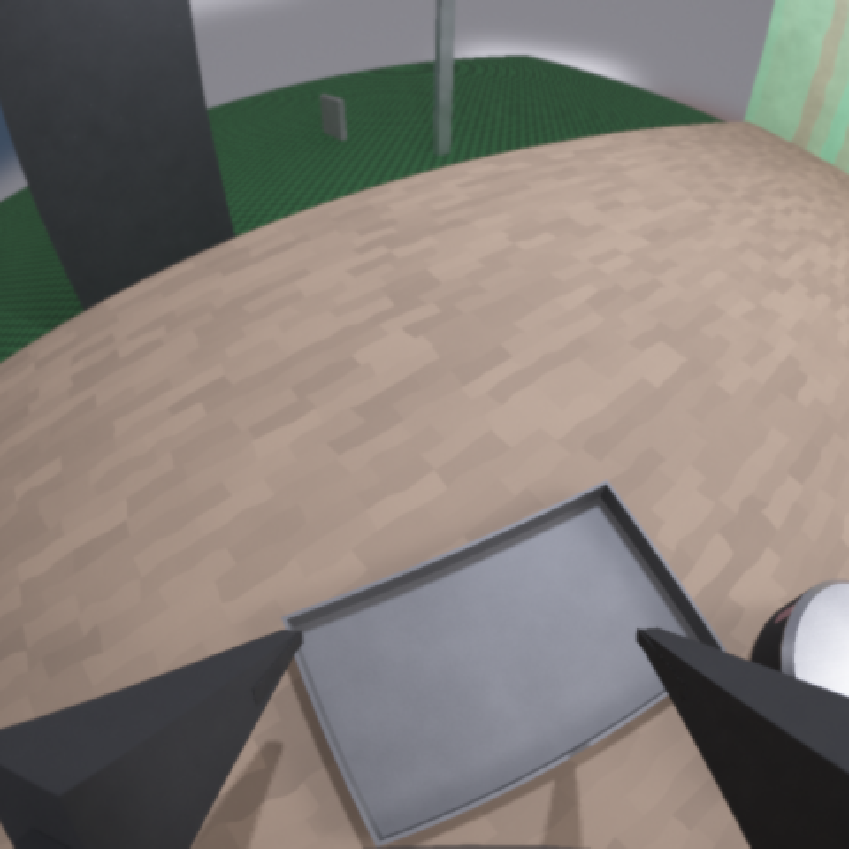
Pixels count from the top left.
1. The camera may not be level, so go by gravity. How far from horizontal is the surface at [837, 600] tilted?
0 degrees
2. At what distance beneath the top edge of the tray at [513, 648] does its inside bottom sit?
12 mm
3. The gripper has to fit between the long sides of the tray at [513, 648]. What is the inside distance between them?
95 mm
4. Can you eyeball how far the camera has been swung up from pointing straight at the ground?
39 degrees
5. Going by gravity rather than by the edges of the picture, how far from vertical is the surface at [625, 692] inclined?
90 degrees
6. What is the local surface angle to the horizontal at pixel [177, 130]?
90 degrees
